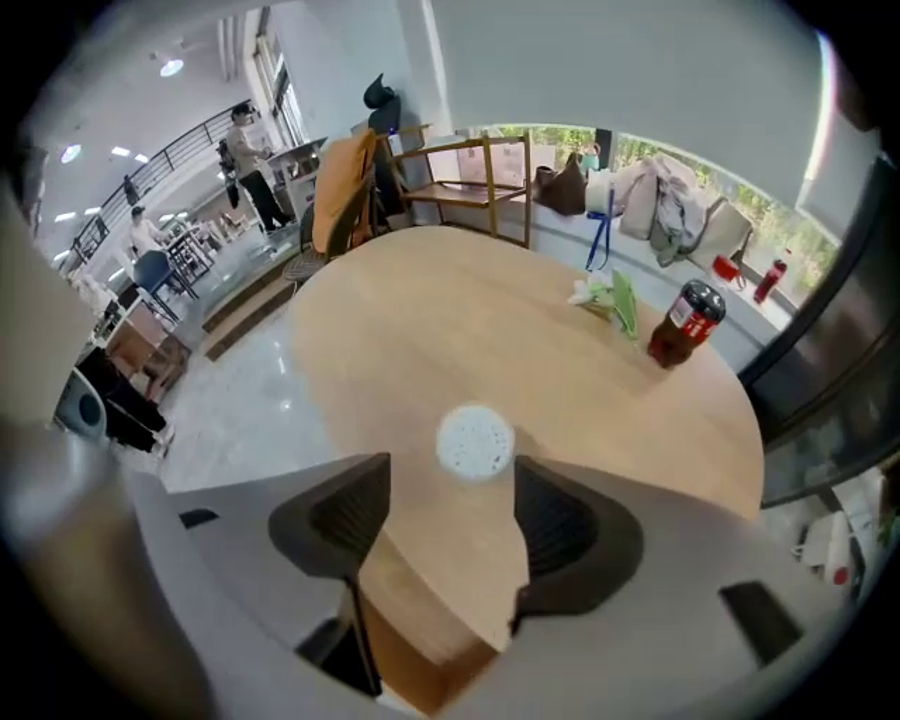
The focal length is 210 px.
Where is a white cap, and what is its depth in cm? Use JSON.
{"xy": [476, 439], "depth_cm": 15.8}
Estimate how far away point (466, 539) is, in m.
0.167
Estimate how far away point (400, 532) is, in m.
0.177
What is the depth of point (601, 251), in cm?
72.5
